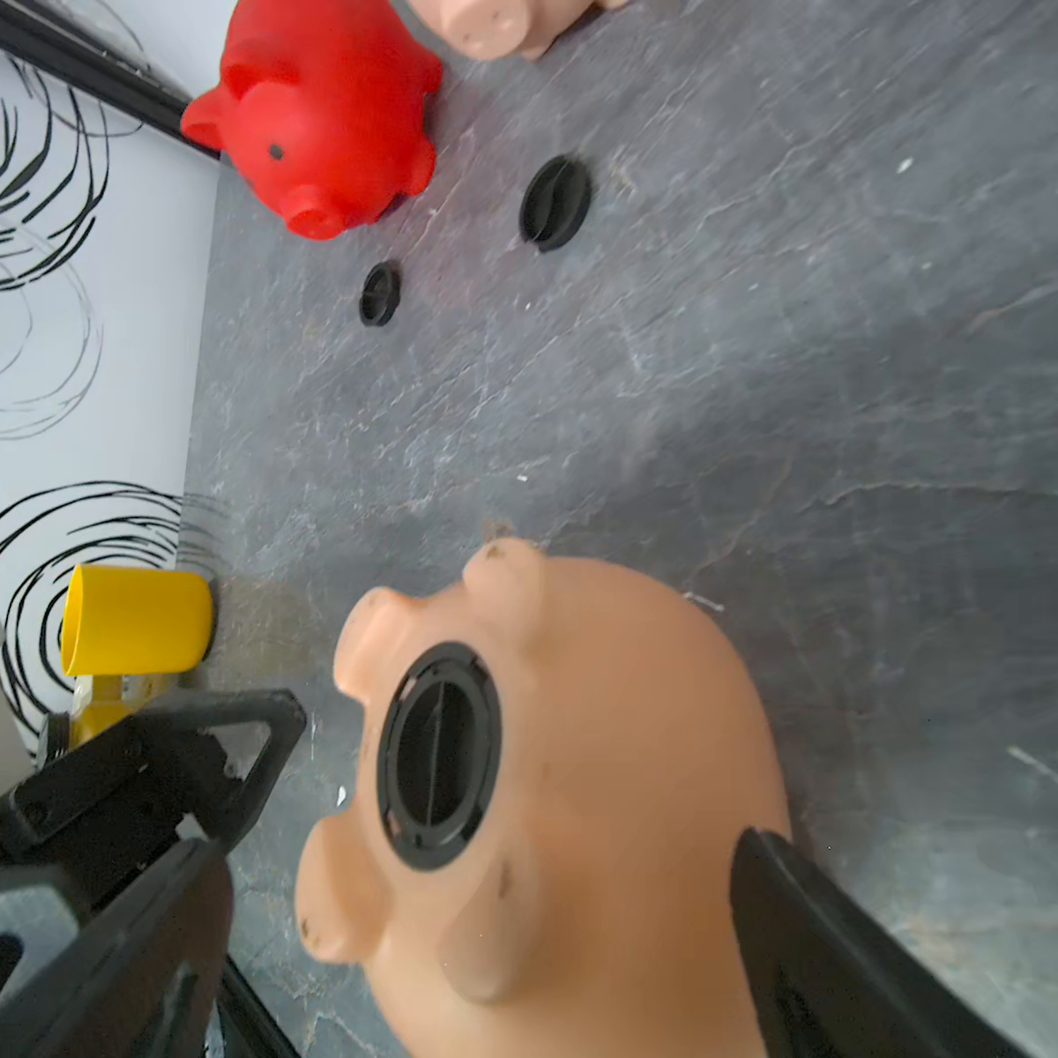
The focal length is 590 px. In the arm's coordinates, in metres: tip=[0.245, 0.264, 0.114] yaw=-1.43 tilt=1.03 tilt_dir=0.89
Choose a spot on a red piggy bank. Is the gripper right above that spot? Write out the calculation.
Red piggy bank: at (311, 112)
Spot straight below the gripper: (510, 869)
Gap right in the image: about -0.153 m
Gap up in the image: about 0.266 m
Image right, in the arm's axes = (cos(yaw), sin(yaw)) = (cos(-1.43), sin(-1.43)) = (0.140, -0.990)
Image up, in the arm's axes = (-sin(yaw), cos(yaw)) = (0.990, 0.140)
Move = gap right * image right + gap up * image up = -0.153 * (0.140, -0.990) + 0.266 * (0.990, 0.140) = (0.242, 0.189) m
Target = tip + move = (0.245, 0.264) + (0.242, 0.189) = (0.487, 0.453) m
Length of the move = sqrt(0.242^2 + 0.189^2) = 0.307 m
Lined up (within 0.02 m)? 0.307 >= 0.02, so no
